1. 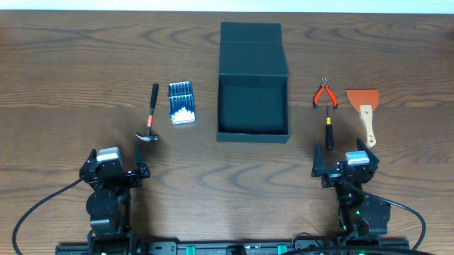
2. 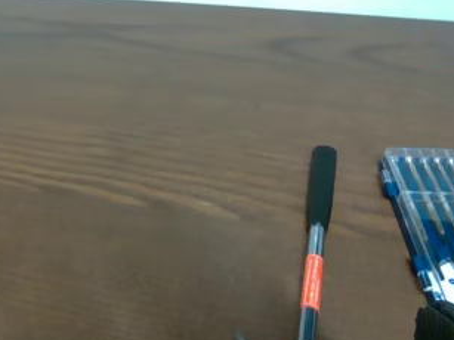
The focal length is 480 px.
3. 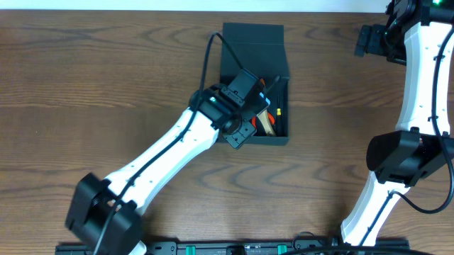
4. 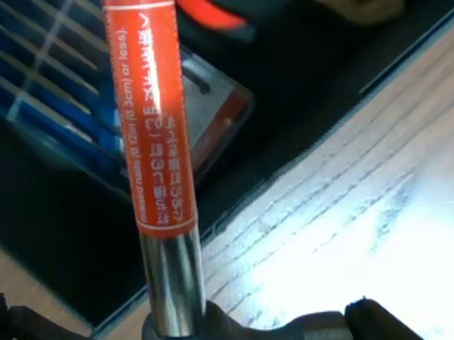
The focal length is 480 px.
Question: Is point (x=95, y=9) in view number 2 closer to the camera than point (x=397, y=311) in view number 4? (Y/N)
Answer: N

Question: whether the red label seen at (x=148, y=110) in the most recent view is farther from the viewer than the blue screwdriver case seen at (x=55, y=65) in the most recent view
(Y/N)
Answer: N

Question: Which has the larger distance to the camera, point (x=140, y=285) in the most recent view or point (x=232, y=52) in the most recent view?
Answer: point (x=232, y=52) in the most recent view

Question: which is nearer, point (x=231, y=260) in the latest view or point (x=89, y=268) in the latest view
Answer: point (x=89, y=268) in the latest view

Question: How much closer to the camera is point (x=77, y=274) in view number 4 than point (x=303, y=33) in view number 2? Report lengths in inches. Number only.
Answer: 14.1

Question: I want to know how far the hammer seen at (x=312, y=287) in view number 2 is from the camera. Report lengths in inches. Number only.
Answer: 10.0

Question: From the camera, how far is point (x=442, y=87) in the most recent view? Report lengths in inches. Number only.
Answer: 8.7

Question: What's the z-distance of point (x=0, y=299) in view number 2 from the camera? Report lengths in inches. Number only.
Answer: 10.0

